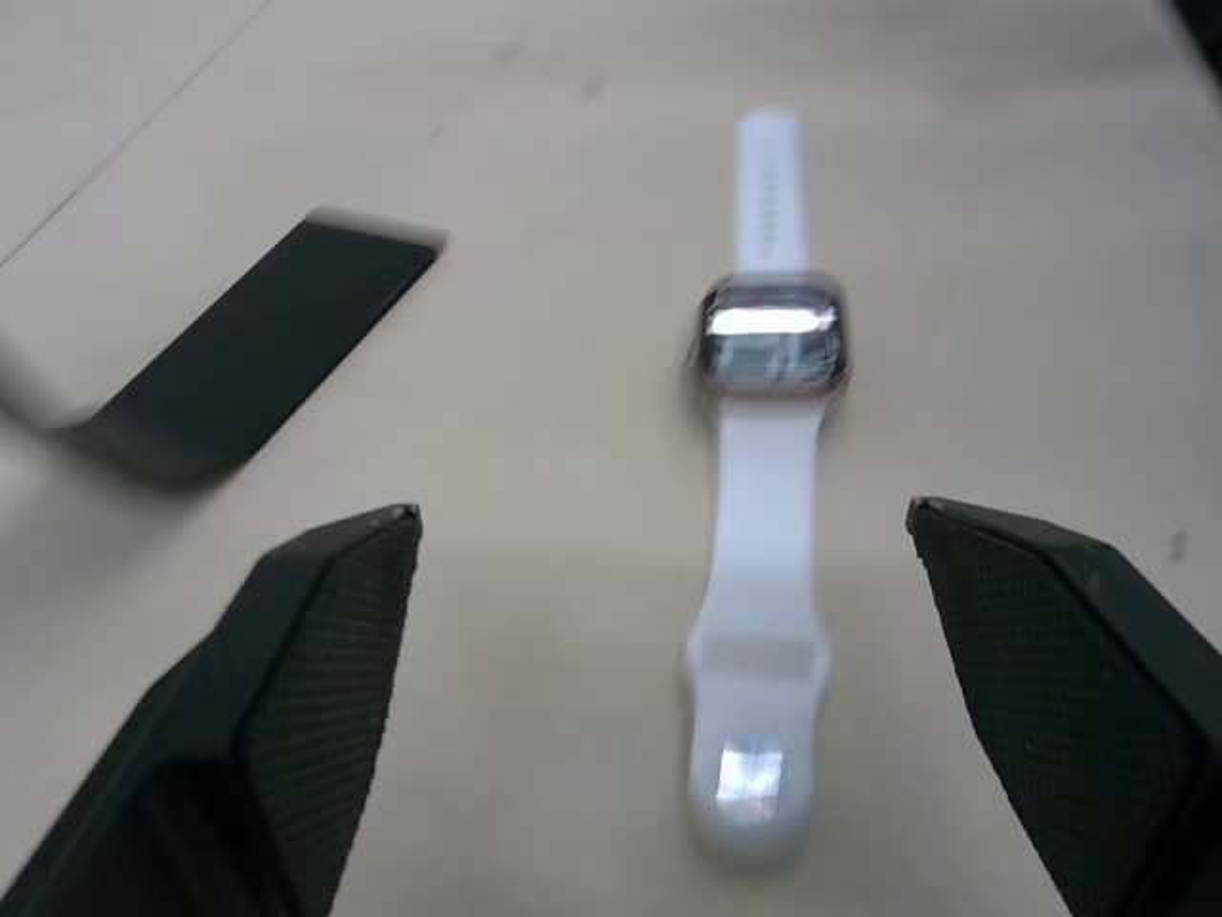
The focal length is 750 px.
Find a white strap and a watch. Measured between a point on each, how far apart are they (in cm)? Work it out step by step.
White strap: at (770, 209), depth ≈ 23.9 cm
Watch: at (770, 352), depth ≈ 18.8 cm
Offset across the image ≈ 5.4 cm
Depth offset = 23.9 − 18.8 = 5.1 cm
Total distance = √(offset across the image² + depth offset²) = √(5.4² + 5.1²) = 7.4 cm
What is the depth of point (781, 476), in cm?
17.0
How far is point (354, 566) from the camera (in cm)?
7.8
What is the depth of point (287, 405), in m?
0.209
